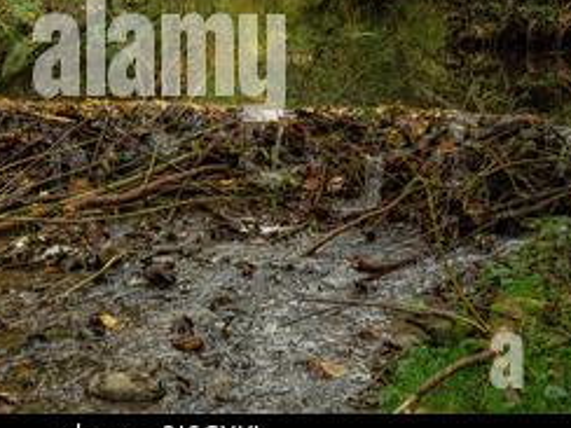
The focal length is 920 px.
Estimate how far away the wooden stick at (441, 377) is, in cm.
350.2
